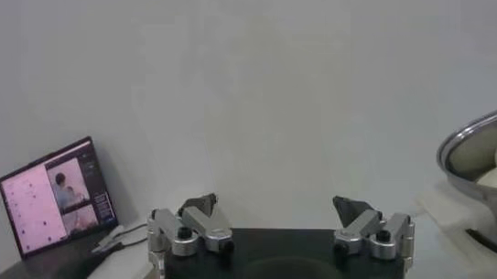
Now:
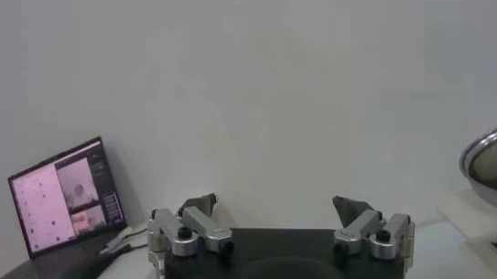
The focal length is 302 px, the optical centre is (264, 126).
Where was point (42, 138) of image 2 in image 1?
[31, 139]
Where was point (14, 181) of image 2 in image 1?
[3, 183]
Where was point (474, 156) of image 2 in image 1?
[451, 149]
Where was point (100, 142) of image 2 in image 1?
[90, 141]
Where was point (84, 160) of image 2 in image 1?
[74, 160]
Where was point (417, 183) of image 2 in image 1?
[402, 176]
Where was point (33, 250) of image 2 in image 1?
[25, 251]
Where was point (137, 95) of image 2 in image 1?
[126, 95]
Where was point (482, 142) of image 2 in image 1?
[459, 135]
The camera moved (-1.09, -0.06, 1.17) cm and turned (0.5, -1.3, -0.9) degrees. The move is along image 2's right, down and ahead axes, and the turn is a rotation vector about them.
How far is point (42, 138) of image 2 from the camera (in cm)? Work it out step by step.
Match in image 1: (31, 139)
Lens distortion: small
With the camera's turn undone = (31, 139) rotated by (-0.5, 1.3, 0.9) degrees = (41, 138)
Parallax in x = 41 - 42 = -1 px, too small to triangulate
Depth ≈ 84.5 cm
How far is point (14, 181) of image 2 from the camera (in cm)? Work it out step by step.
Match in image 1: (3, 183)
Lens distortion: small
With the camera's turn undone = (3, 183) rotated by (-0.5, 1.3, 0.9) degrees = (13, 181)
Parallax in x = 13 - 14 = -1 px, too small to triangulate
Depth ≈ 86.8 cm
